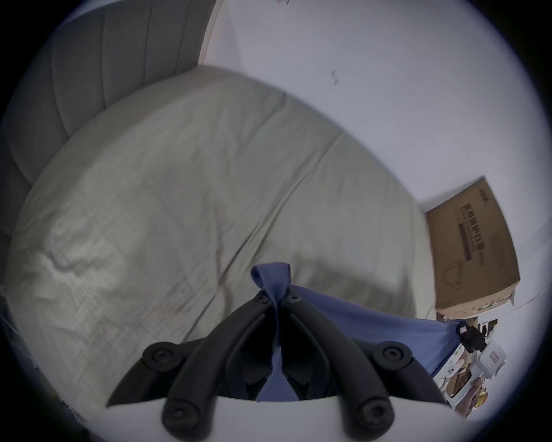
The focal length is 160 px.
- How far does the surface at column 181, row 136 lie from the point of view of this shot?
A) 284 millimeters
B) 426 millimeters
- A)
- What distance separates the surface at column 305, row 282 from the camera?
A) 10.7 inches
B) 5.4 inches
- A)
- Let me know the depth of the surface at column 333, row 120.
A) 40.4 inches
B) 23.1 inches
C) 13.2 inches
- B)
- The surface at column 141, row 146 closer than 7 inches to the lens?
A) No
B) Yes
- A)
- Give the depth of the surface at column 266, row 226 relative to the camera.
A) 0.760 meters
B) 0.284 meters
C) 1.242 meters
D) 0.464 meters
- B)
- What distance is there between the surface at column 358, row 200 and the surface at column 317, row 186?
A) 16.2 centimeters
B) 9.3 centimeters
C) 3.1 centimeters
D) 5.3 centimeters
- A)
